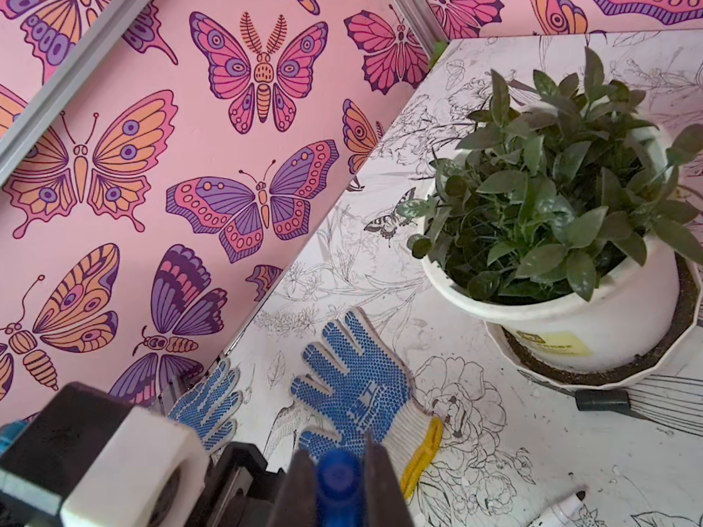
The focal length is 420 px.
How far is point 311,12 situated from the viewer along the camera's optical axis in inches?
25.06

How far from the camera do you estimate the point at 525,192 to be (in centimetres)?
23.2

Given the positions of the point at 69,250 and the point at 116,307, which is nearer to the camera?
the point at 69,250

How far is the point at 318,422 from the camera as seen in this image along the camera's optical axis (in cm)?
50.0

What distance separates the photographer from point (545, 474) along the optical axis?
0.341m

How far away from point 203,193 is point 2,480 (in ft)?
1.912

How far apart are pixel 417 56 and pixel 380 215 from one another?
34.1 centimetres

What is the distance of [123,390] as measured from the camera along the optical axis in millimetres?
707

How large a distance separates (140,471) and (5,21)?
23.36 inches

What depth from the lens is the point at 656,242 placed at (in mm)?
227

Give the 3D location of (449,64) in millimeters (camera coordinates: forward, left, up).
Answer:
(664, -157, 300)

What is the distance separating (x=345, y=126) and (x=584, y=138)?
21.26 inches

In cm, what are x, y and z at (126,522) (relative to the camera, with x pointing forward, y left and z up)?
(10.6, 5.5, -5.9)

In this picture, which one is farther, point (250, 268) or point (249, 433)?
point (250, 268)

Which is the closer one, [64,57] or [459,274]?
[459,274]

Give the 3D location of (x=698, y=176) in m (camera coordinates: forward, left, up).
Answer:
(0.367, -0.295, 0.071)

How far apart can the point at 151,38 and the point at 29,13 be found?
0.135m

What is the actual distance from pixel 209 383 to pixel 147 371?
137 millimetres

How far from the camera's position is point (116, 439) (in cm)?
11.9

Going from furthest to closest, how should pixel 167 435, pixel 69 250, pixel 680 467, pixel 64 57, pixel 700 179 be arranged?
pixel 69 250, pixel 64 57, pixel 700 179, pixel 680 467, pixel 167 435

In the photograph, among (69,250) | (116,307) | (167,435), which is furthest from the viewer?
(116,307)

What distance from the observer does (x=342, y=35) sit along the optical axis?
2.212 ft

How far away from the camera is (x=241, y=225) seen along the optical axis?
704 millimetres
